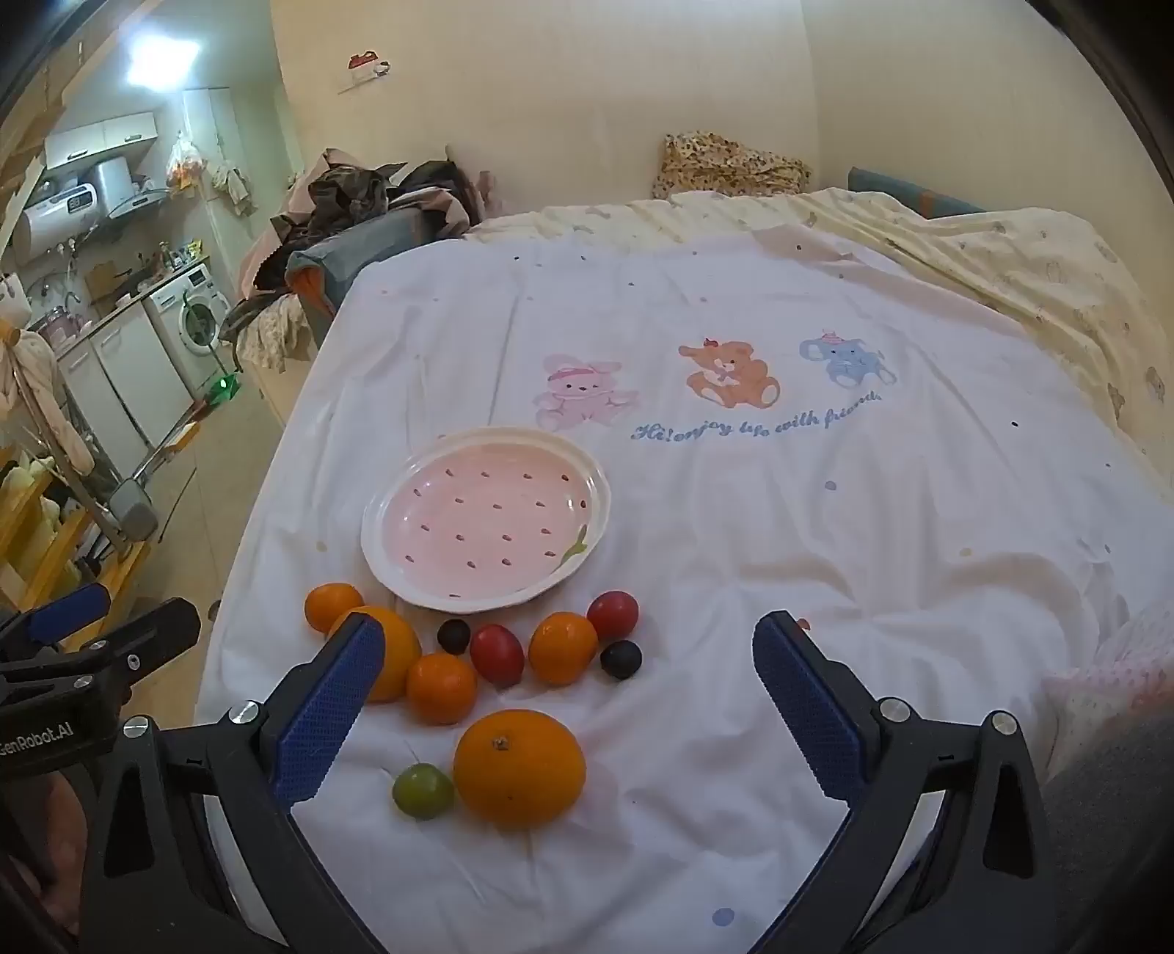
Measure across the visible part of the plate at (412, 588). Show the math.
Actual size ≈ 19.8 cm
Edges: (361, 544), (610, 494)
Size in pixels = sqrt((610 - 361)^2 + (544 - 494)^2) = 254 px
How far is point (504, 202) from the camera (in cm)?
139.3
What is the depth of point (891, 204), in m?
0.81
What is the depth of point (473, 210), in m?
1.24
